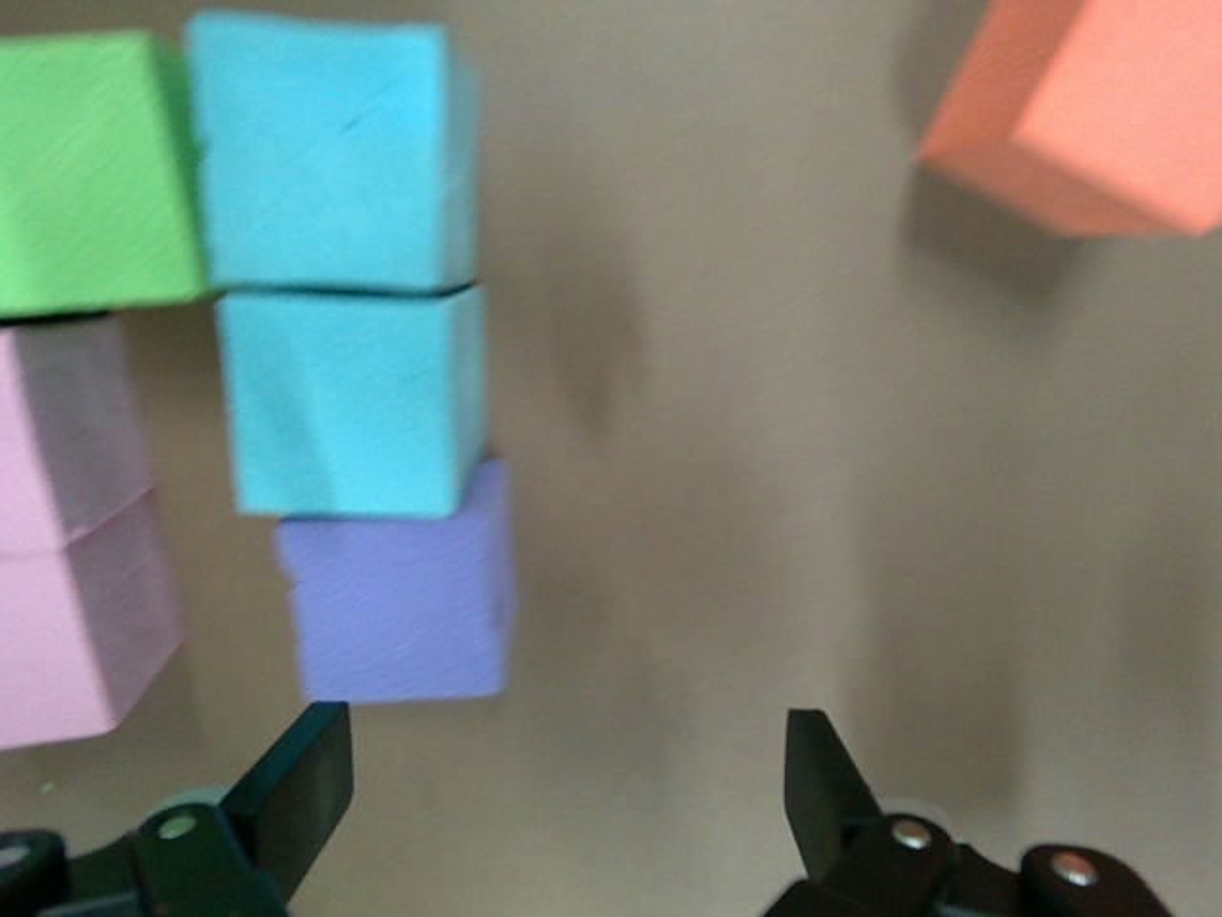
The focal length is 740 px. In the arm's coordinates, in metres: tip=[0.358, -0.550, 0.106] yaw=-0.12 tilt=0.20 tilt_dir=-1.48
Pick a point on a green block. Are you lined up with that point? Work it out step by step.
Green block: at (100, 214)
Where the gripper would land: (575, 547)
Offset right in the image ≈ -0.114 m
Offset up in the image ≈ 0.117 m
Image right, in the arm's axes = (cos(yaw), sin(yaw)) = (cos(-0.12), sin(-0.12)) = (0.993, -0.120)
Image up, in the arm's axes = (-sin(yaw), cos(yaw)) = (0.120, 0.993)
Move = offset right × image right + offset up × image up = -0.114 × (0.993, -0.120) + 0.117 × (0.120, 0.993) = (-0.099, 0.130) m
Target = tip + move = (0.358, -0.550) + (-0.099, 0.130) = (0.259, -0.420) m
Length of the move = √((-0.099)² + 0.130²) = 0.163 m
Lined up (within 0.02 m)? 0.163 ≥ 0.02, so no
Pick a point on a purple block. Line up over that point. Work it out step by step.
Purple block: at (405, 602)
Where the gripper would land: (575, 547)
Offset right in the image ≈ -0.049 m
Offset up in the image ≈ 0.008 m (as if seen from straight overhead; perspective puts the point's pixel below the landing spot)
Image right, in the arm's axes = (cos(yaw), sin(yaw)) = (cos(-0.12), sin(-0.12)) = (0.993, -0.120)
Image up, in the arm's axes = (-sin(yaw), cos(yaw)) = (0.120, 0.993)
Move = offset right × image right + offset up × image up = -0.049 × (0.993, -0.120) + 0.008 × (0.120, 0.993) = (-0.048, 0.014) m
Target = tip + move = (0.358, -0.550) + (-0.048, 0.014) = (0.310, -0.536) m
Length of the move = √((-0.048)² + 0.014²) = 0.050 m
Lined up already (within 0.02 m)? 0.050 ≥ 0.02, so no
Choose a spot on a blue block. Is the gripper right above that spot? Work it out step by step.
Blue block: at (358, 392)
Where the gripper would land: (575, 547)
Offset right in the image ≈ -0.055 m
Offset up in the image ≈ 0.071 m
Image right, in the arm's axes = (cos(yaw), sin(yaw)) = (cos(-0.12), sin(-0.12)) = (0.993, -0.120)
Image up, in the arm's axes = (-sin(yaw), cos(yaw)) = (0.120, 0.993)
Move = offset right × image right + offset up × image up = -0.055 × (0.993, -0.120) + 0.071 × (0.120, 0.993) = (-0.046, 0.077) m
Target = tip + move = (0.358, -0.550) + (-0.046, 0.077) = (0.312, -0.473) m
Length of the move = √((-0.046)² + 0.077²) = 0.090 m
Lined up (within 0.02 m)? 0.090 ≥ 0.02, so no
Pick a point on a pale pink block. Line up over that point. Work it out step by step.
Pale pink block: at (90, 625)
Where the gripper would land: (575, 547)
Offset right in the image ≈ -0.142 m
Offset up in the image ≈ 0.003 m
Image right, in the arm's axes = (cos(yaw), sin(yaw)) = (cos(-0.12), sin(-0.12)) = (0.993, -0.120)
Image up, in the arm's axes = (-sin(yaw), cos(yaw)) = (0.120, 0.993)
Move = offset right × image right + offset up × image up = -0.142 × (0.993, -0.120) + 0.003 × (0.120, 0.993) = (-0.141, 0.020) m
Target = tip + move = (0.358, -0.550) + (-0.141, 0.020) = (0.217, -0.530) m
Length of the move = √((-0.141)² + 0.020²) = 0.142 m
Lined up already (within 0.02 m)? 0.142 ≥ 0.02, so no
